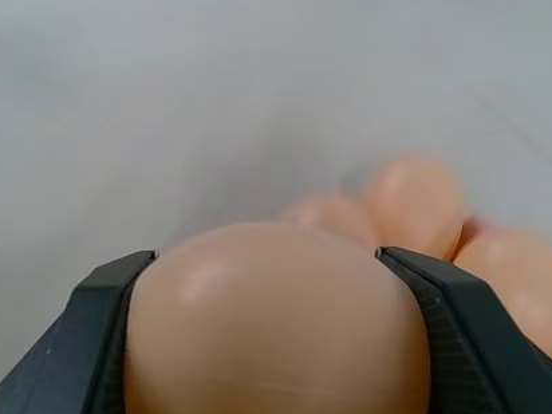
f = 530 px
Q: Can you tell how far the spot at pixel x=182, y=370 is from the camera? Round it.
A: Looks like 7 centimetres.
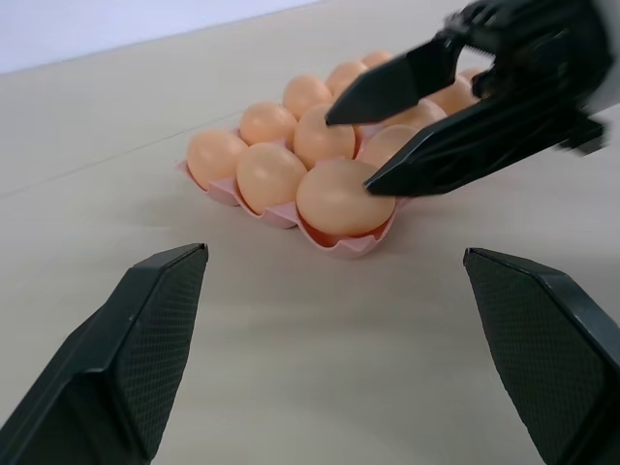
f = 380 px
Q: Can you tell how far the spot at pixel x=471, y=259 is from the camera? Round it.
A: Looks like 10 centimetres.
